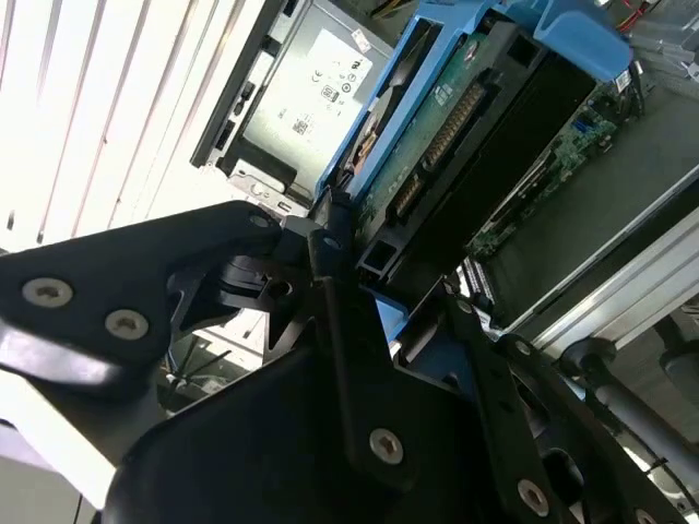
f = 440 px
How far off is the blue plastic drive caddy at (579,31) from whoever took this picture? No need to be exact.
89 millimetres
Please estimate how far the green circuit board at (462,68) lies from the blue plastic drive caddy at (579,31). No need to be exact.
30 millimetres
